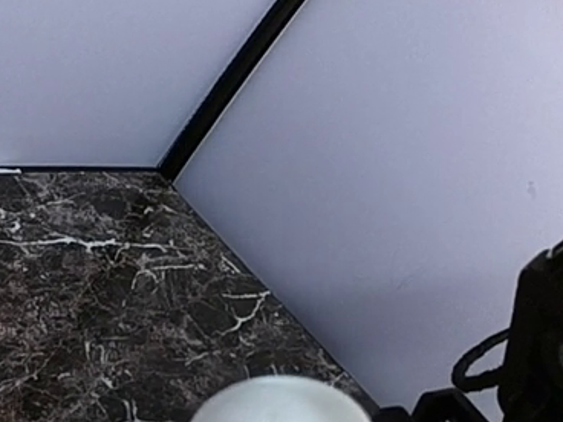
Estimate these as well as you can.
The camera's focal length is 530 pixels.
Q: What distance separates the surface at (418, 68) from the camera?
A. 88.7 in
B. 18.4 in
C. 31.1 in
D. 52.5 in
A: C.
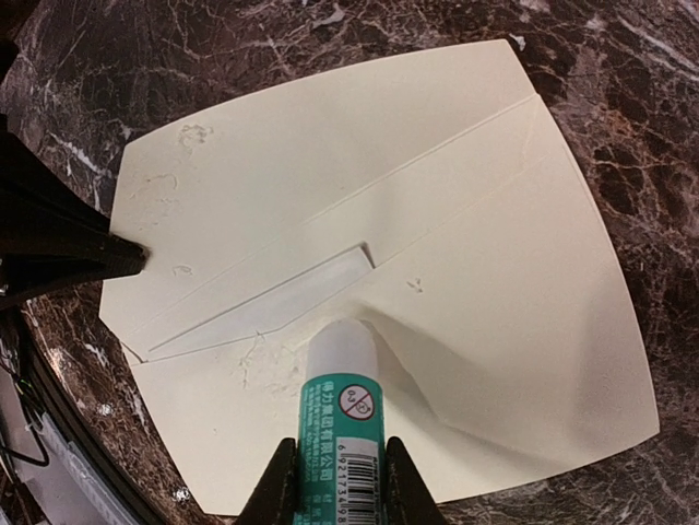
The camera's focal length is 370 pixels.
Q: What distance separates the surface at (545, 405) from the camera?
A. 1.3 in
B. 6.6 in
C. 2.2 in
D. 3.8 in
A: D.
